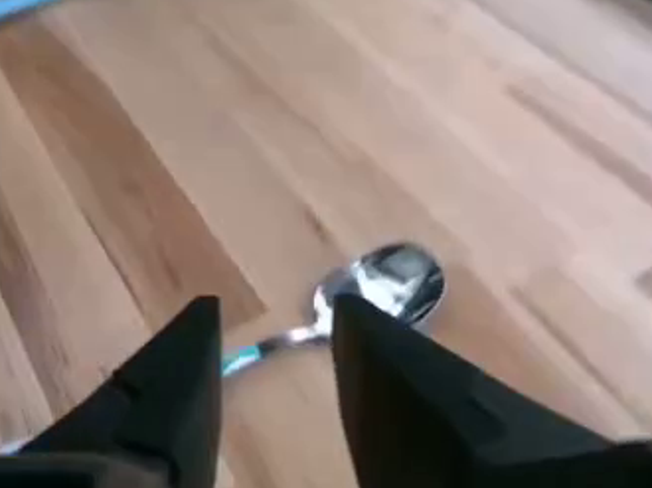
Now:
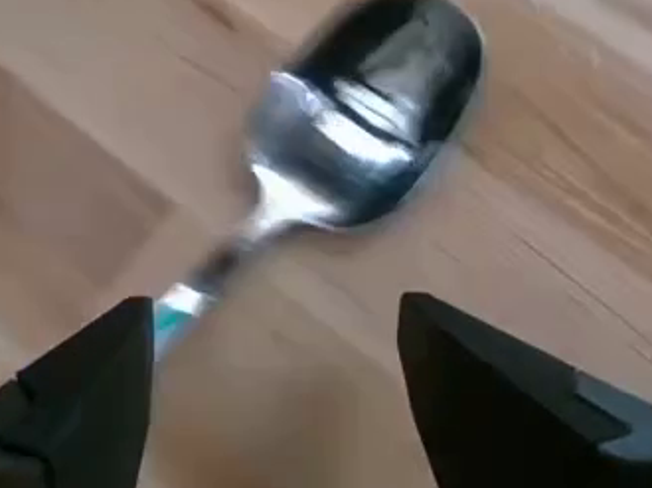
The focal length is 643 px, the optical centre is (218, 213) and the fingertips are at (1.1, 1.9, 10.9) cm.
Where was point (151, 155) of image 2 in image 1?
[262, 281]
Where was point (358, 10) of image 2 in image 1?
[392, 247]
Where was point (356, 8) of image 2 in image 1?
[391, 246]
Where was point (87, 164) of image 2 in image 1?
[227, 274]
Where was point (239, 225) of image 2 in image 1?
[296, 330]
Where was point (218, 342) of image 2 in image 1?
[267, 383]
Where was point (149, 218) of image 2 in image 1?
[253, 312]
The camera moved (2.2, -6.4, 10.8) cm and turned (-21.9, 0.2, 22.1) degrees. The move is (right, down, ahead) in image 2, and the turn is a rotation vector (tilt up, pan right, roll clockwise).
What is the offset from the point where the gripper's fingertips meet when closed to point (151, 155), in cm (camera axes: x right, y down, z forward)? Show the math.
Same point in image 1: (262, 281)
Lens distortion: small
Without the rotation = (262, 281) rotated by (21.9, -0.2, -22.1) degrees = (236, 14)
Parallax in y = 14 − 155 = -141 px
Pixels from centre = 14 − 213 = -199 px
Depth = (focal length × move down − pixels from centre × move ahead) ÷ parallax = (643 × (-6.4) − (-199) × 10.8) ÷ (-141) = (-4115.2 − (-2149.2)) ÷ (-141) = -1966 ÷ (-141) = 13.9 cm
Right of the camera = (x − centre x) × depth ÷ focal length = (151 − 218) × 13.9 ÷ 643 = -1.4 cm
Down from the camera = (y − centre y) × depth ÷ focal length = (155 − 213) × 13.9 ÷ 643 = -1.3 cm
Offset = (right, down, depth) − fingertips = (-1.4, -1.3, 13.9) − (1.1, 1.9, 10.9) = (-2.5, -3.2, 3.0) cm
Between the fingers? no
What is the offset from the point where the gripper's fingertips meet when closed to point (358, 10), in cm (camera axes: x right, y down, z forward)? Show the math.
Same point in image 1: (392, 247)
Lens distortion: small
Without the rotation = (392, 247) rotated by (21.9, -0.2, -22.1) degrees = (353, -76)
Parallax in y = -76 − 10 = -86 px
Pixels from centre = -76 − 213 = -289 px
Depth = (focal length × move down − pixels from centre × move ahead) ÷ parallax = (643 × (-6.4) − (-289) × 10.8) ÷ (-86) = (-4115.2 − (-3121.2)) ÷ (-86) = -994 ÷ (-86) = 11.6 cm
Right of the camera = (x − centre x) × depth ÷ focal length = (358 − 218) × 11.6 ÷ 643 = 2.5 cm
Down from the camera = (y − centre y) × depth ÷ focal length = (10 − 213) × 11.6 ÷ 643 = -3.7 cm
Offset = (right, down, depth) − fingertips = (2.5, -3.7, 11.6) − (1.1, 1.9, 10.9) = (1.4, -5.6, 0.7) cm
Between the fingers? no
